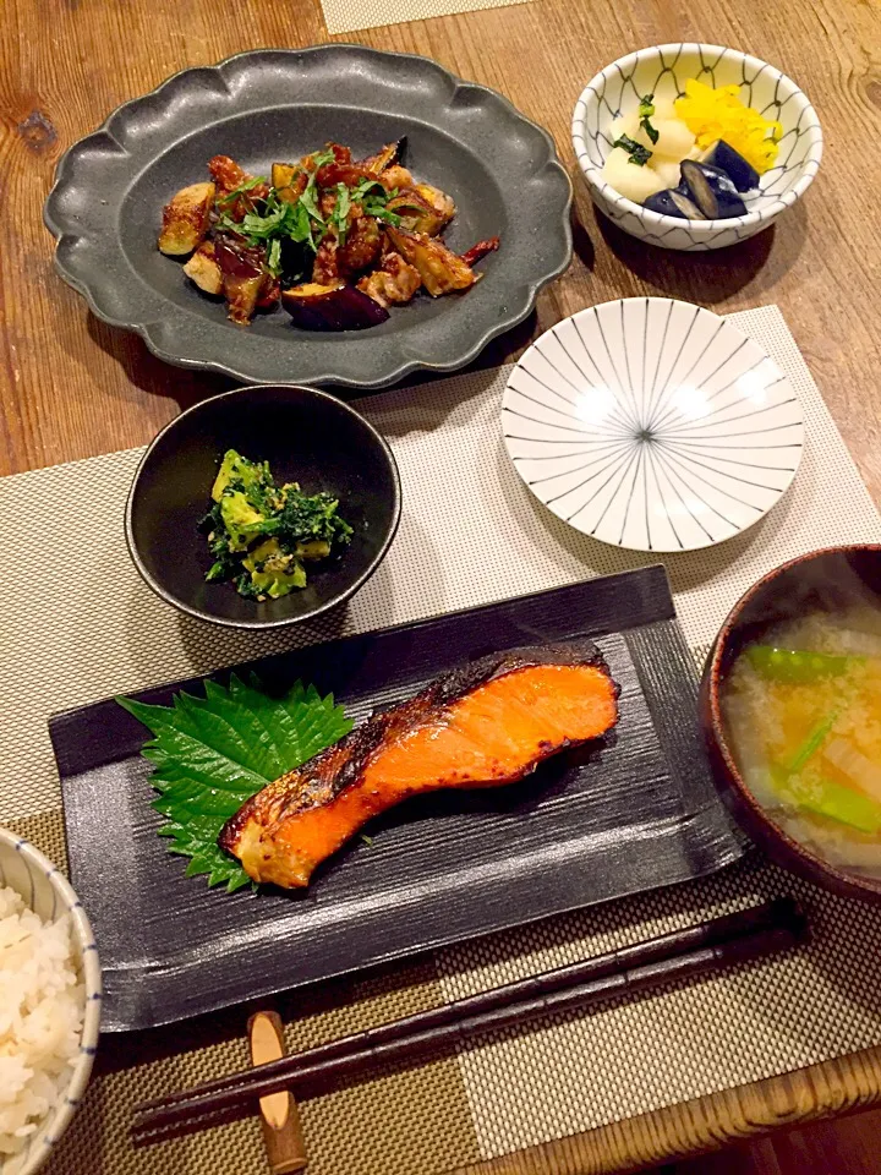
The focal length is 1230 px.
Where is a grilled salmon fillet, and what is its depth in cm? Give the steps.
Pixel: (427, 754)
Endpoints: (229, 850), (607, 666)
Size in the image = √((607 - 229)² + (850 - 666)²) = 420 px
Actual size ≈ 14.4 cm
Distance from the camera = focal length × actual size / size in the image = 1230 × 14.4 / 420 = 42.2 cm
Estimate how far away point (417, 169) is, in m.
0.57
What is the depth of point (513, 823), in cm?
42.1
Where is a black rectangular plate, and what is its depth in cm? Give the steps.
Pixel: (416, 841)
Endpoints: (93, 914), (695, 723)
Size in the image = √((695 - 93)² + (914 - 723)²) = 632 px
Actual size ≈ 21.4 cm
Distance from the camera = focal length × actual size / size in the image = 1230 × 21.4 / 632 = 41.6 cm
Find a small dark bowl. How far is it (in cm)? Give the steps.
Pixel: (290, 455)
Endpoints: (126, 539), (393, 458)
Size in the image = √((393 - 126)² + (539 - 458)²) = 279 px
Actual size ≈ 10.4 cm
Distance from the camera = focal length × actual size / size in the image = 1230 × 10.4 / 279 = 45.8 cm
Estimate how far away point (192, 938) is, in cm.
40.2
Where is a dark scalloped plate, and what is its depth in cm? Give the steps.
Pixel: (290, 126)
Endpoints: (44, 214), (569, 200)
Size in the image = √((569 - 44)² + (214 - 200)²) = 525 px
Actual size ≈ 23.2 cm
Distance from the camera = focal length × actual size / size in the image = 1230 × 23.2 / 525 = 54.4 cm
